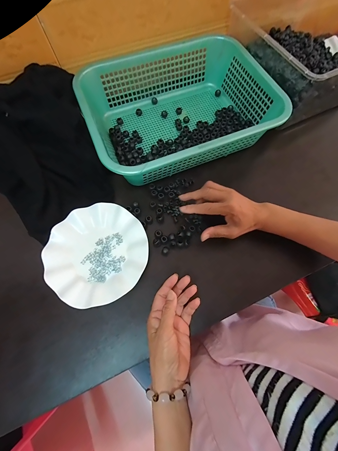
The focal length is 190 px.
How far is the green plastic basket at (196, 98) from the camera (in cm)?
43.5
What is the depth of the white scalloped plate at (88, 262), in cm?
36.6
